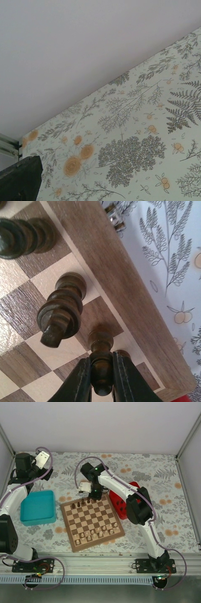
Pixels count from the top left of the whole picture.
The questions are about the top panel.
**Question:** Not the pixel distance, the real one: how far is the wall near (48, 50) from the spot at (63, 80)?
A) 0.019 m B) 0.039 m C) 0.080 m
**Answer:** C

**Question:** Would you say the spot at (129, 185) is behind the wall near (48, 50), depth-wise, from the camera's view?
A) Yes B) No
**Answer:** B

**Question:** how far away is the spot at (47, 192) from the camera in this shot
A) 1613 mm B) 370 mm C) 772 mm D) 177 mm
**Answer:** B

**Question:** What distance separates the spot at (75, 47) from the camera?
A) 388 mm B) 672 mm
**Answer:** A

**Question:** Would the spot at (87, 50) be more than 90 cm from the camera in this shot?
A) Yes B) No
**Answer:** B

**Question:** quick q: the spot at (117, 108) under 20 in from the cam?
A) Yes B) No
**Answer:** A

